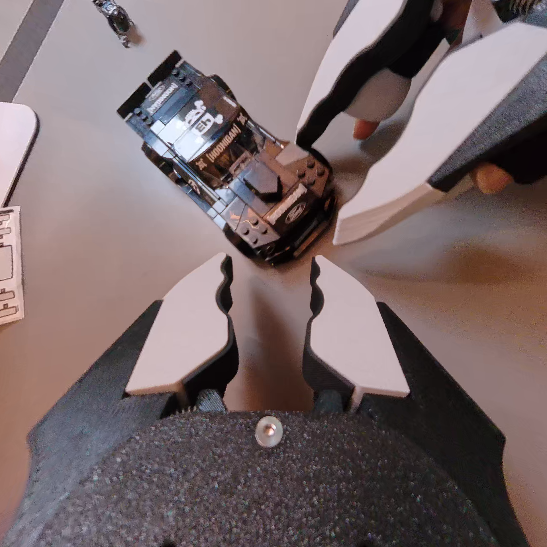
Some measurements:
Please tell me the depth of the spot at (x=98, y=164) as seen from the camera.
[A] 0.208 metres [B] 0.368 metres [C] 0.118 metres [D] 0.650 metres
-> A
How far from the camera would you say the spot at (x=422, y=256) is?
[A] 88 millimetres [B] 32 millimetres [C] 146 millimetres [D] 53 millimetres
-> C
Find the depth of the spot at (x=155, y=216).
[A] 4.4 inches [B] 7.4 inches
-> B
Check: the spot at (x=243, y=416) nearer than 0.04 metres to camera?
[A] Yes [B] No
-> B
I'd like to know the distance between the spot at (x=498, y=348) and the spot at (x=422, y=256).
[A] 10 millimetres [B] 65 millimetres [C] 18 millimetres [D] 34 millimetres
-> B
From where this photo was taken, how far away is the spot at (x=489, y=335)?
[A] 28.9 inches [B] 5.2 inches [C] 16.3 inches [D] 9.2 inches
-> B
